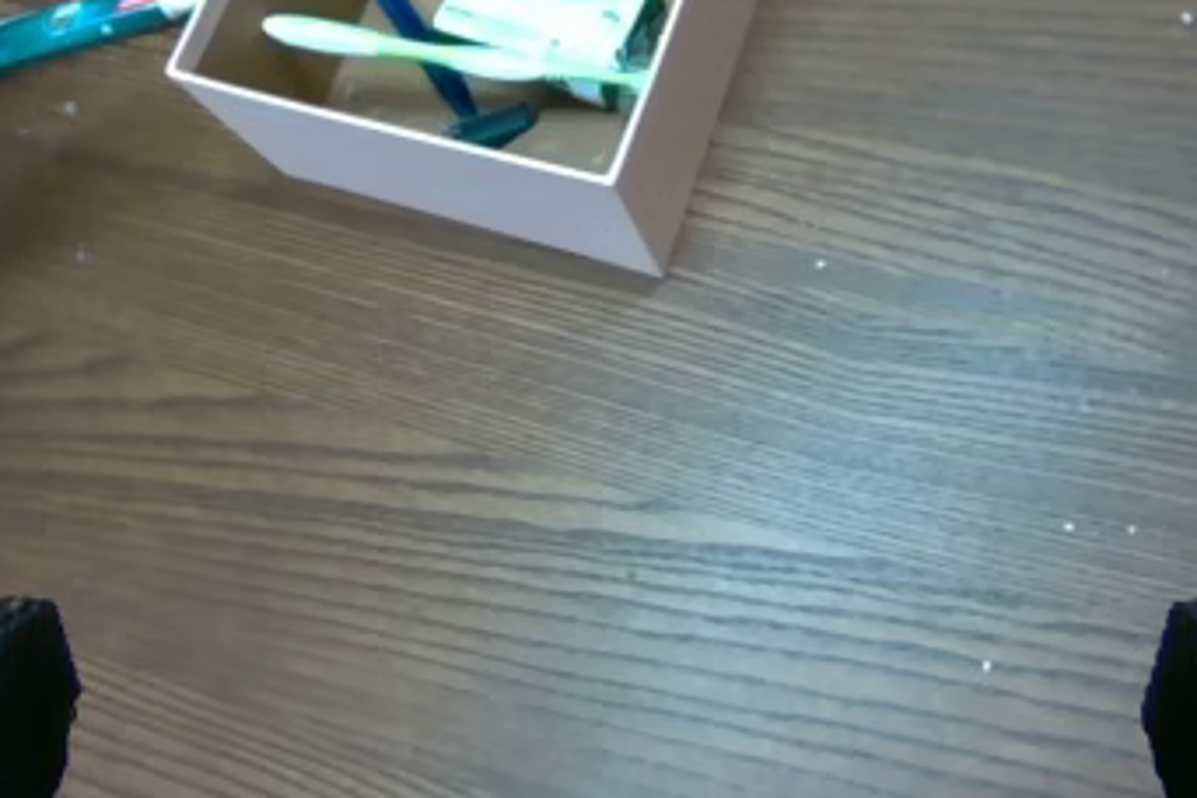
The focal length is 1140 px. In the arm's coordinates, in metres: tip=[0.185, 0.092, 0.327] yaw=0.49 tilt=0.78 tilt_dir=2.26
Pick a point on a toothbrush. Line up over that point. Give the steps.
Toothbrush: at (309, 33)
Going straight down, the gripper lands at: (781, 652)
Gap right in the image ≈ -0.179 m
Gap up in the image ≈ 0.242 m
Image right, in the arm's axes = (cos(yaw), sin(yaw)) = (cos(0.49), sin(0.49)) = (0.882, 0.471)
Image up, in the arm's axes = (-sin(yaw), cos(yaw)) = (-0.471, 0.882)
Move = gap right × image right + gap up × image up = -0.179 × (0.882, 0.471) + 0.242 × (-0.471, 0.882) = (-0.272, 0.129) m
Target = tip + move = (0.185, 0.092) + (-0.272, 0.129) = (-0.087, 0.221) m
Length of the move = √((-0.272)² + 0.129²) = 0.301 m
Already lined up (within 0.02 m)? 0.301 ≥ 0.02, so no
